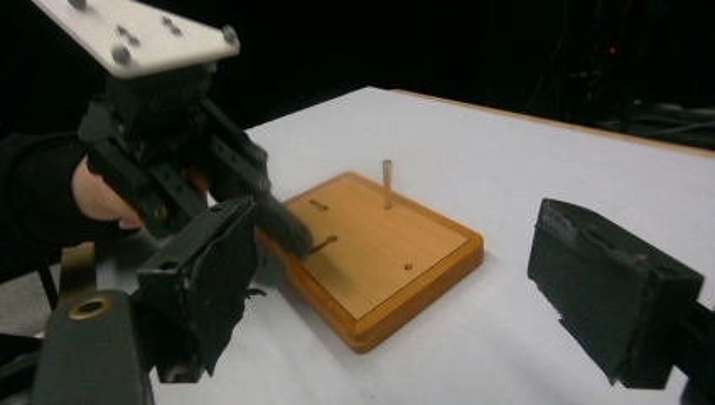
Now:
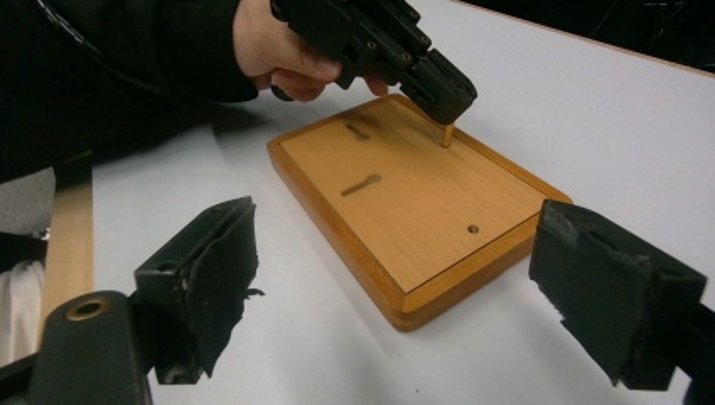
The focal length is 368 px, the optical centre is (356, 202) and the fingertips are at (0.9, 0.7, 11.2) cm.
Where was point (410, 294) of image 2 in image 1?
[360, 320]
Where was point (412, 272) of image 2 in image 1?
[362, 304]
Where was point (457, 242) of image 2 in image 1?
[396, 278]
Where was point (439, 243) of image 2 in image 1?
[382, 280]
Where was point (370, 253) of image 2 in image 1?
[329, 295]
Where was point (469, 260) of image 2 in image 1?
[405, 290]
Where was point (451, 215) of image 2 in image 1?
[391, 258]
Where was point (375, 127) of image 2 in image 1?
[332, 199]
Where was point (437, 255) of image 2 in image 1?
[381, 289]
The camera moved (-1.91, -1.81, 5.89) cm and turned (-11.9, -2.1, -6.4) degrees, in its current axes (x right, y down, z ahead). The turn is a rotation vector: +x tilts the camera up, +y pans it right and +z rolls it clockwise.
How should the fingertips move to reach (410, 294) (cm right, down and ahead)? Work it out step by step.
In image 1: (360, 320)
Lens distortion: small
Corrected for the turn = (360, 320) rotated by (11.9, 2.1, 6.4) degrees = (365, 241)
Parallax in y = 241 − 294 = -53 px
Pixels from centre = 241 − 202 = 39 px
Depth = (focal length × move down − pixels from centre × move ahead) ÷ parallax = (368 × (-1.81) − 39 × 5.89) ÷ (-53) = (-666.08 − 229.71) ÷ (-53) = -895.79 ÷ (-53) = 16.9 cm
Right of the camera = (x − centre x) × depth ÷ focal length = (410 − 356) × 16.9 ÷ 368 = 2.5 cm
Down from the camera = (y − centre y) × depth ÷ focal length = (294 − 202) × 16.9 ÷ 368 = 4.2 cm
Offset = (right, down, depth) − fingertips = (2.5, 4.2, 16.9) − (0.9, 0.7, 11.2) = (1.6, 3.5, 5.7) cm
If I closed now, would that point be between the fingertips? no
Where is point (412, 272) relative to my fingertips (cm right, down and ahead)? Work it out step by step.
In image 1: (362, 304)
Lens distortion: small
Corrected for the turn = (362, 304) rotated by (11.9, 2.1, 6.4) degrees = (368, 226)
Parallax in y = 226 − 272 = -46 px
Pixels from centre = 226 − 202 = 24 px
Depth = (focal length × move down − pixels from centre × move ahead) ÷ parallax = (368 × (-1.81) − 24 × 5.89) ÷ (-46) = (-666.08 − 141.36) ÷ (-46) = -807.44 ÷ (-46) = 17.6 cm
Right of the camera = (x − centre x) × depth ÷ focal length = (412 − 356) × 17.6 ÷ 368 = 2.7 cm
Down from the camera = (y − centre y) × depth ÷ focal length = (272 − 202) × 17.6 ÷ 368 = 3.3 cm
Offset = (right, down, depth) − fingertips = (2.7, 3.3, 17.6) − (0.9, 0.7, 11.2) = (1.8, 2.6, 6.4) cm
If I closed now, would that point be between the fingertips? no
